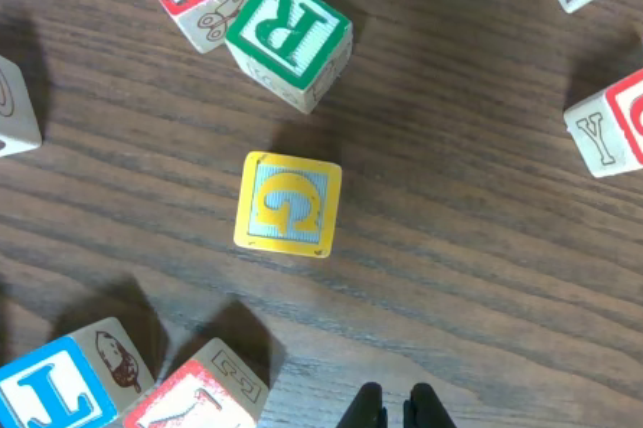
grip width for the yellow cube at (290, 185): 3.0 cm.
